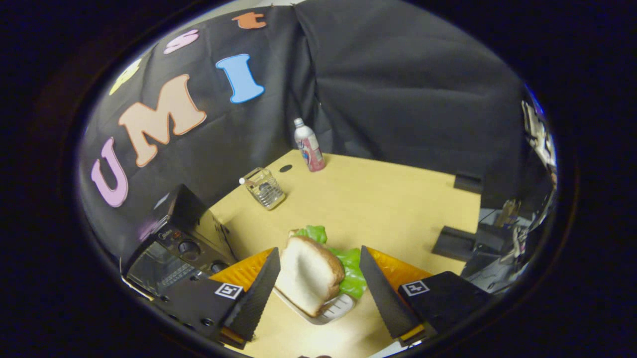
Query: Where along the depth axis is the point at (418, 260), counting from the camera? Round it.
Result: 21 centimeters
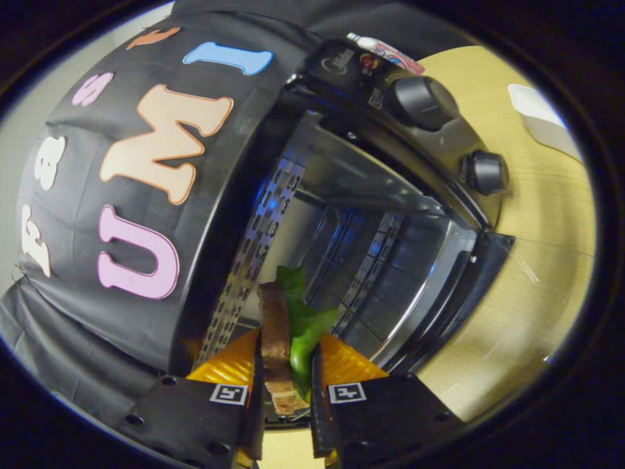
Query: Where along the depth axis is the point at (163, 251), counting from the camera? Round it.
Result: 49 centimeters
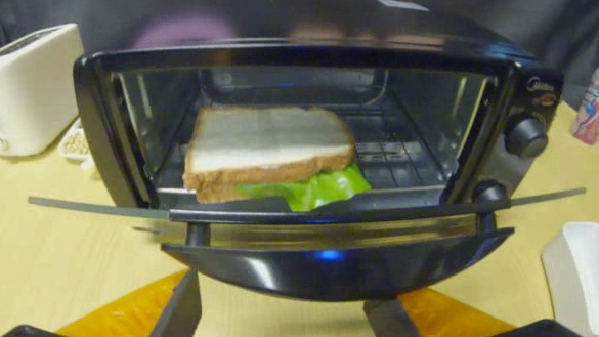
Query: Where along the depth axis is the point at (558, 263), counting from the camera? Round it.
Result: 24 centimeters
